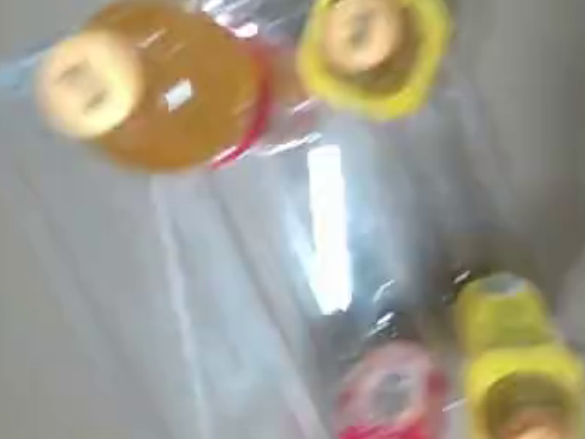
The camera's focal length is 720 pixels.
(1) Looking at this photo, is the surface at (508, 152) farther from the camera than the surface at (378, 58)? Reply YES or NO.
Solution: YES.
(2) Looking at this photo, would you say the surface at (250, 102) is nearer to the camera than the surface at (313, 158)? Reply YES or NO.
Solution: YES.
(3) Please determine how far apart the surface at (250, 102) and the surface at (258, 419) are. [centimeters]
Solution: 33 cm.
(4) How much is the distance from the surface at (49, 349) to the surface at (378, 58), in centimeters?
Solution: 40 cm.
